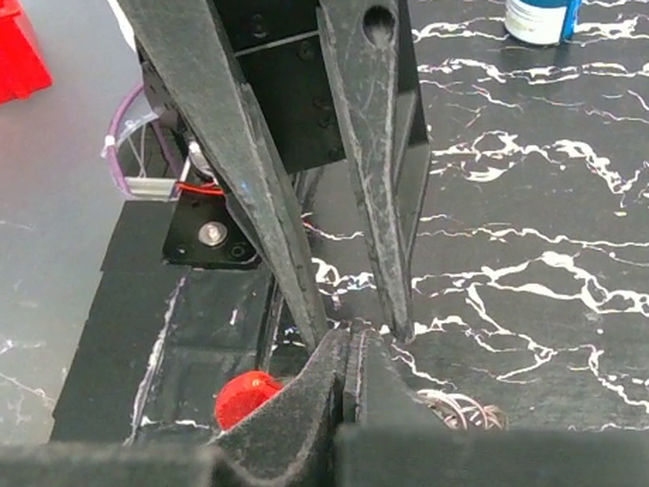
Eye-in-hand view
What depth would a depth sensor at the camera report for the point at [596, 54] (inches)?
20.3 inches
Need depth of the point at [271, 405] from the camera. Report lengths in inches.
3.8 inches
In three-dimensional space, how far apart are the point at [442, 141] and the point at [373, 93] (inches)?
13.4 inches
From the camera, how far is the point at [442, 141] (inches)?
18.9 inches
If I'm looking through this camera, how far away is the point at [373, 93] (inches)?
6.0 inches
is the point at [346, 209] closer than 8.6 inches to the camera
no
